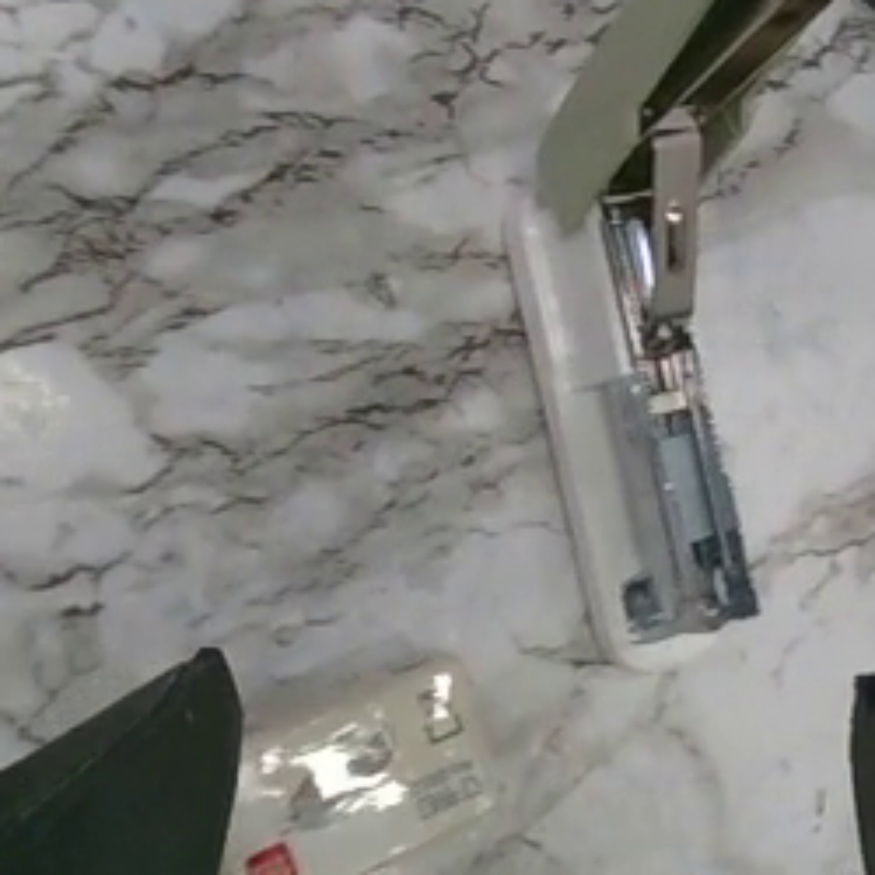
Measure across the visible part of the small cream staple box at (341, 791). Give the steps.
Physical size ≈ 3.1 cm
Endpoints: (313, 712), (370, 870)
Size in pixels = √((370 − 313)² + (870 − 712)²) = 168 px
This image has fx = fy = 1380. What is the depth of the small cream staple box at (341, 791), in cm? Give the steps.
Distance from the camera = focal length × physical size / size in pixels = 1380 × 3.1 / 168 = 25.5 cm
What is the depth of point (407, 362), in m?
0.27
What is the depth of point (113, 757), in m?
0.11
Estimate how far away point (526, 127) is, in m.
0.29
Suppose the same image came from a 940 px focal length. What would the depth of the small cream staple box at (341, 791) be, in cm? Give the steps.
Distance from the camera = focal length × physical size / size in pixels = 940 × 3.1 / 168 = 17.3 cm
